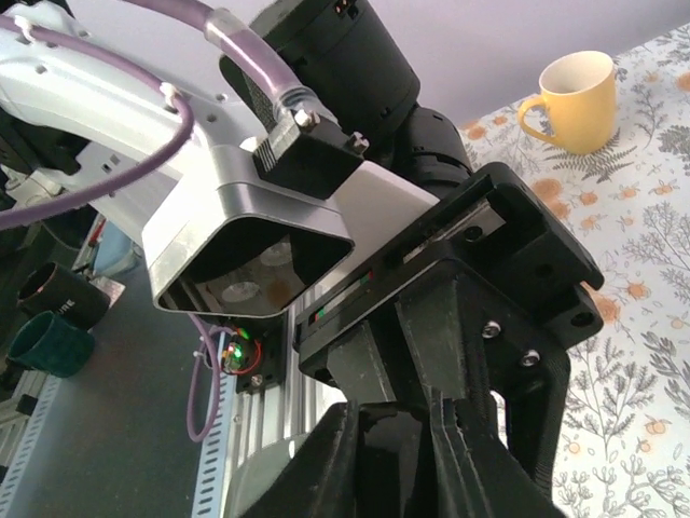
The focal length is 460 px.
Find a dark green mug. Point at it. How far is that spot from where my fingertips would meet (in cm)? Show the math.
Where the fingertips would meet: at (403, 428), depth ≈ 9.5 cm
Dark green mug: at (51, 345), depth ≈ 72.8 cm
Ahead = object depth - fingertip depth = 72.8 - 9.5 = 63.3 cm
Right of the fingertips ≈ -54.7 cm
Down from the fingertips ≈ 9.7 cm
Straight-line distance = √(ahead² + right² + down²) = √(63.3² + (-54.7)² + 9.7²) = 84.2 cm
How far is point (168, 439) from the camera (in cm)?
59.7
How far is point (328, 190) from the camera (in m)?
0.13
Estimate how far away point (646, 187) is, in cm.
52.3
